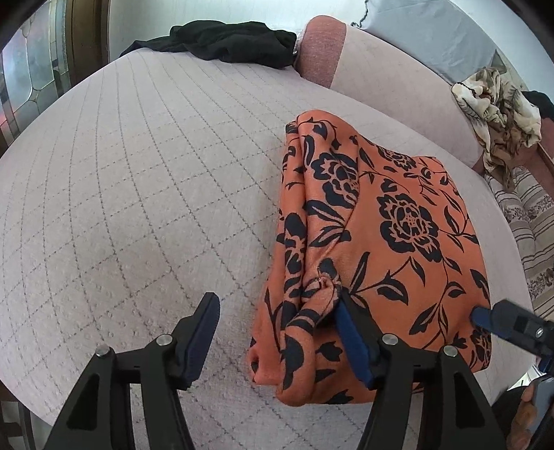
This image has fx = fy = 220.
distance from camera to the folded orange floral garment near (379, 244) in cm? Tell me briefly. About 13.8 centimetres from the camera.
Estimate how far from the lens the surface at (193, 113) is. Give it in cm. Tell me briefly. Looks like 25.8 centimetres.
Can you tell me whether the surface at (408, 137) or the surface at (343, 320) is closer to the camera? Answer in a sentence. It's the surface at (343, 320).
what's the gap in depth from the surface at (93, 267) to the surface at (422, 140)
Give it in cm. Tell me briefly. About 36.3 centimetres further away.
